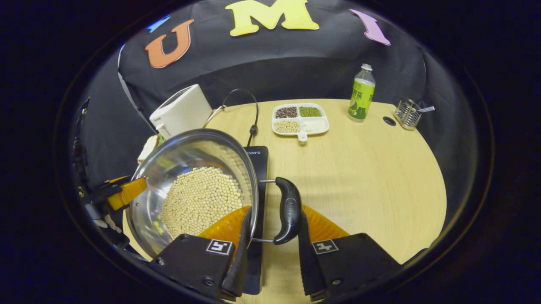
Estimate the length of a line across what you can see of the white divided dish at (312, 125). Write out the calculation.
Real size ≈ 16.2 cm
Edges: (271, 122), (328, 122)
Apparent size = 328 - 271 = 57 px
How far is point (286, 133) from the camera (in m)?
0.345
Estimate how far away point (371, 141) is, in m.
0.300
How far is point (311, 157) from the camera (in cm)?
30.2
